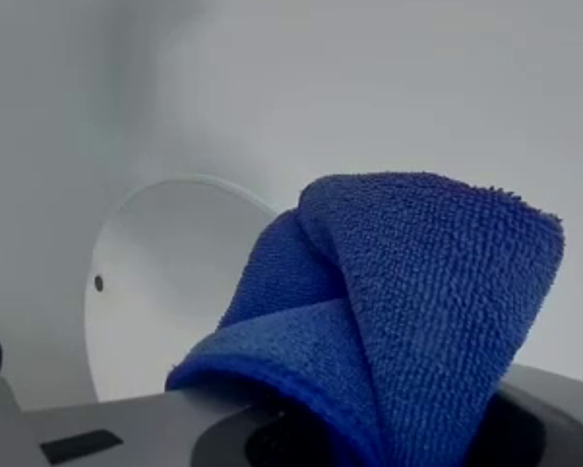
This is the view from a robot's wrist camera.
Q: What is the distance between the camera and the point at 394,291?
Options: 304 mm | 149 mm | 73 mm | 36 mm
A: 73 mm
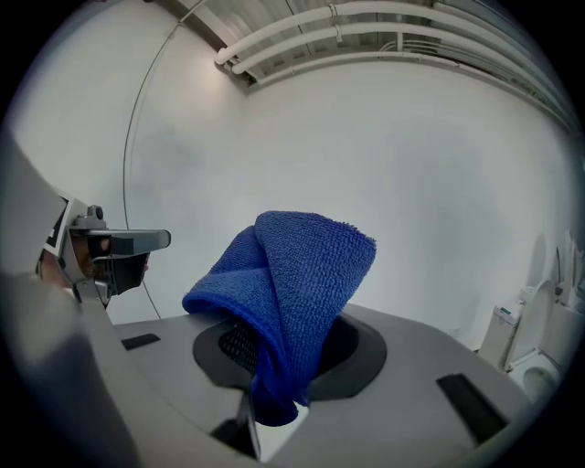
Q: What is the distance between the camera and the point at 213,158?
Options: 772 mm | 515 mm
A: 772 mm
